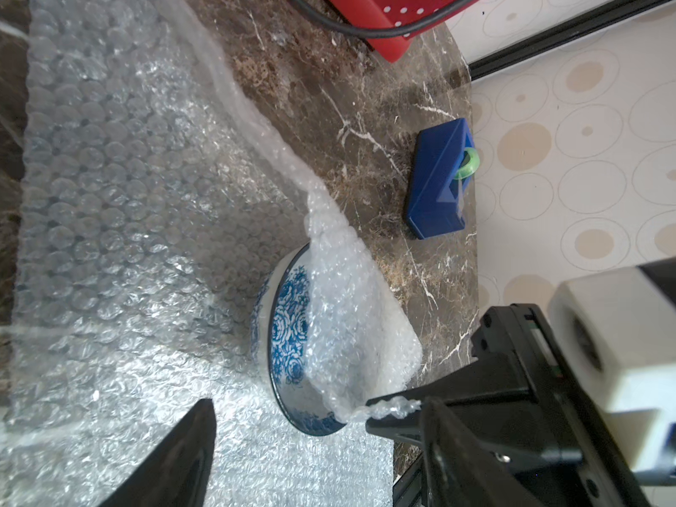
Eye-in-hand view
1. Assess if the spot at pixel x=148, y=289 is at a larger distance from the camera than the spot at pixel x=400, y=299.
No.
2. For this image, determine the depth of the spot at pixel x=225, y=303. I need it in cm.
Roughly 18.0 cm.
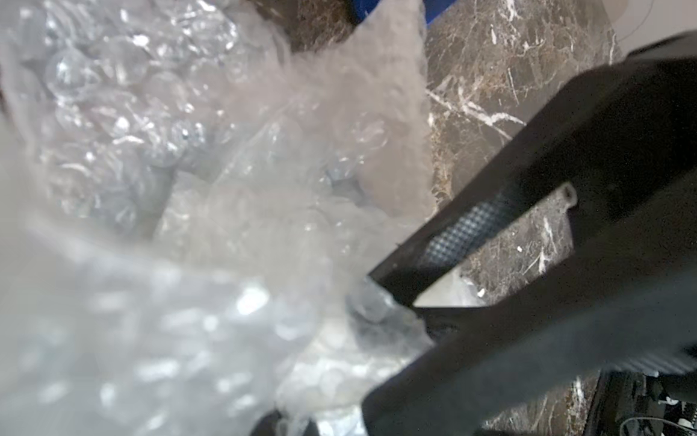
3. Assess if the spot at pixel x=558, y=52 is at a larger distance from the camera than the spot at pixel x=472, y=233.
Yes.
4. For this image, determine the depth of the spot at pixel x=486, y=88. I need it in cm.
Roughly 30.4 cm.
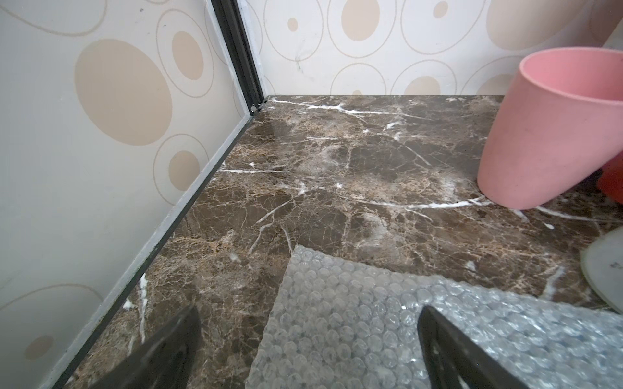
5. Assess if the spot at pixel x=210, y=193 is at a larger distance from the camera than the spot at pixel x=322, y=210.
Yes.
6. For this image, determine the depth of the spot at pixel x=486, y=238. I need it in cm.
Roughly 18.9 cm.
